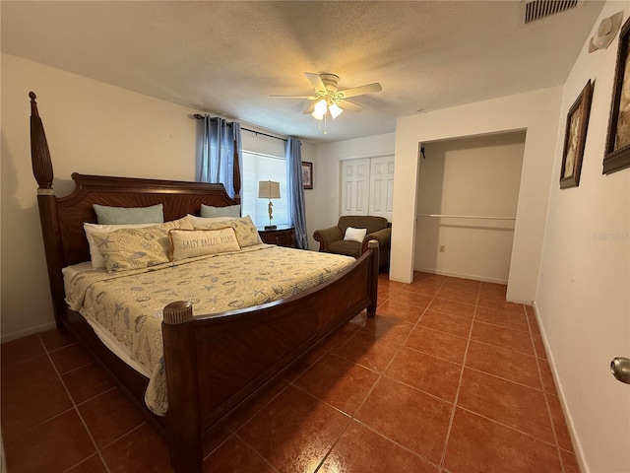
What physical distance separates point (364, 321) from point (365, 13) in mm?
2364

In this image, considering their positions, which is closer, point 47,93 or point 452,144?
point 47,93

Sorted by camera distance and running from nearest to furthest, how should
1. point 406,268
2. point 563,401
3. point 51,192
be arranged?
point 563,401 → point 51,192 → point 406,268

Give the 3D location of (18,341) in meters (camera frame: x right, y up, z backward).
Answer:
(-2.43, -0.86, -2.06)

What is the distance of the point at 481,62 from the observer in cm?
201

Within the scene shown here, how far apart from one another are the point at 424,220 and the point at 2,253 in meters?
4.74

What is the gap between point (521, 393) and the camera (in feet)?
5.09

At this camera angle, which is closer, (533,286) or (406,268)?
(533,286)

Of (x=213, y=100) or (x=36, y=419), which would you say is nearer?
(x=36, y=419)

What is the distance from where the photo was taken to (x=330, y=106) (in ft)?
7.64

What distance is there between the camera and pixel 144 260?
6.48 feet

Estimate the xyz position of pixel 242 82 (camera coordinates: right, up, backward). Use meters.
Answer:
(-0.68, 1.45, -2.36)

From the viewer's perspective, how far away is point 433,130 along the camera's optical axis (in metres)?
3.12

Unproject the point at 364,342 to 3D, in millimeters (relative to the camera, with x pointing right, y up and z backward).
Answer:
(417, -888, -2109)

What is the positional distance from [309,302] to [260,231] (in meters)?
2.31

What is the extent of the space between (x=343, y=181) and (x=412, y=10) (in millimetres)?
3545

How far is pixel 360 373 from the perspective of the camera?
173 centimetres

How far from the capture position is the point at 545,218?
2631mm

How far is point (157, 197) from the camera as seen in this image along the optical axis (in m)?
2.67

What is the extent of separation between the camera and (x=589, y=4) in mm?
1384

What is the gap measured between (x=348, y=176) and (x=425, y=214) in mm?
1639

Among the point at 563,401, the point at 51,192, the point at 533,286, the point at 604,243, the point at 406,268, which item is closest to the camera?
the point at 604,243

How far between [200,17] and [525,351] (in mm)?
3271
